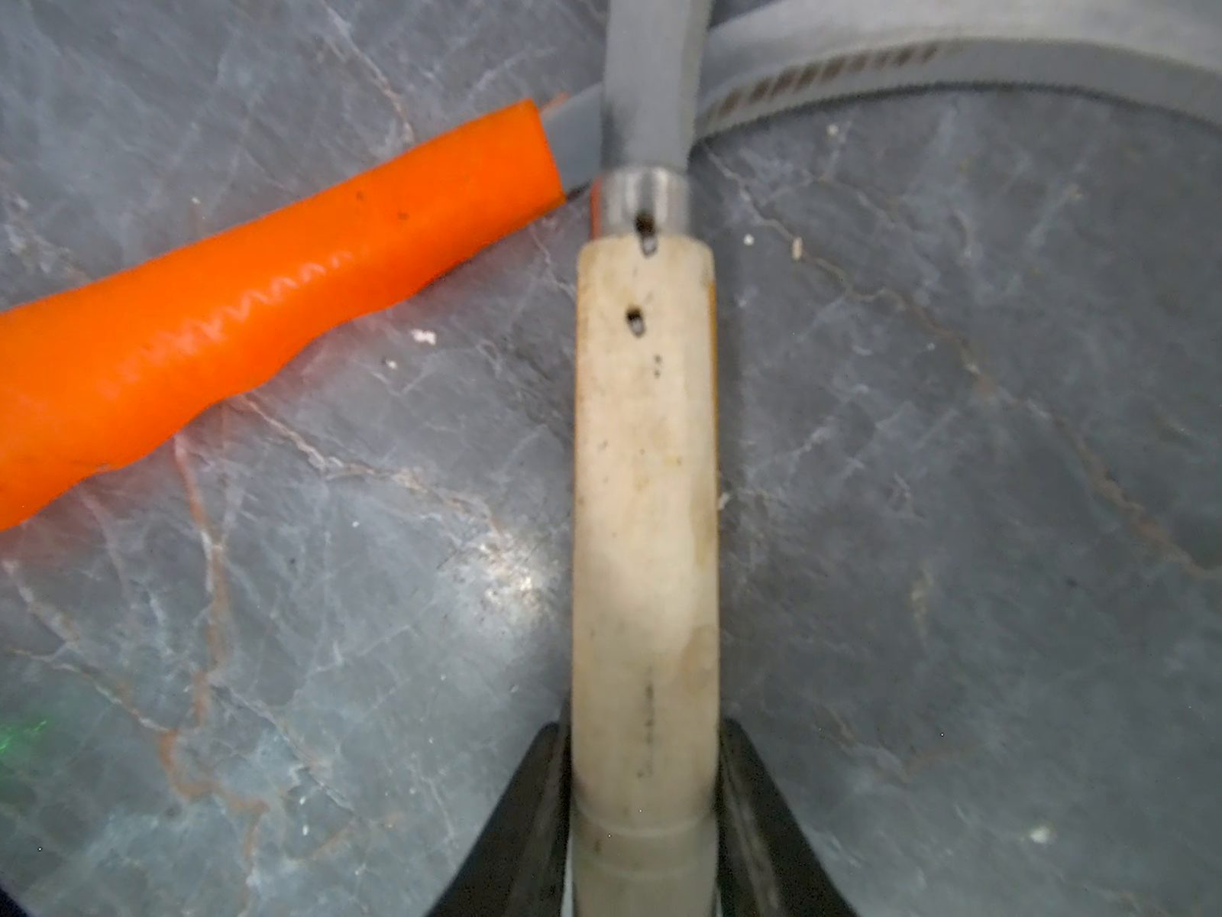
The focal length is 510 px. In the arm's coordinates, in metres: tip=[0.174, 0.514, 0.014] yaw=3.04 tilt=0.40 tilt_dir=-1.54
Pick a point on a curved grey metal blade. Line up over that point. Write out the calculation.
Curved grey metal blade: at (1216, 62)
Going straight down, the gripper lands at: (644, 750)
Error right in the image: about 0.087 m
Error up in the image: about 0.109 m
Image right, in the arm's axes = (cos(yaw), sin(yaw)) = (cos(3.04), sin(3.04)) = (-0.995, 0.101)
Image up, in the arm's axes = (-sin(yaw), cos(yaw)) = (-0.101, -0.995)
Move = error right * image right + error up * image up = 0.087 * (-0.995, 0.101) + 0.109 * (-0.101, -0.995) = (-0.098, -0.100) m
Target = tip + move = (0.174, 0.514) + (-0.098, -0.100) = (0.076, 0.414) m
Distance to move = sqrt((-0.098)^2 + (-0.100)^2) = 0.140 m
Already lined up (within 0.02 m)? 0.140 >= 0.02, so no
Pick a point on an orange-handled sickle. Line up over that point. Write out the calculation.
Orange-handled sickle: at (60, 387)
Going straight down, the gripper lands at: (644, 750)
Error right in the image: about -0.092 m
Error up in the image: about 0.061 m
Image right, in the arm's axes = (cos(yaw), sin(yaw)) = (cos(3.04), sin(3.04)) = (-0.995, 0.101)
Image up, in the arm's axes = (-sin(yaw), cos(yaw)) = (-0.101, -0.995)
Move = error right * image right + error up * image up = -0.092 * (-0.995, 0.101) + 0.061 * (-0.101, -0.995) = (0.085, -0.070) m
Target = tip + move = (0.174, 0.514) + (0.085, -0.070) = (0.259, 0.444) m
Distance to move = sqrt(0.085^2 + (-0.070)^2) = 0.110 m
Already lined up (within 0.02 m)? 0.110 >= 0.02, so no
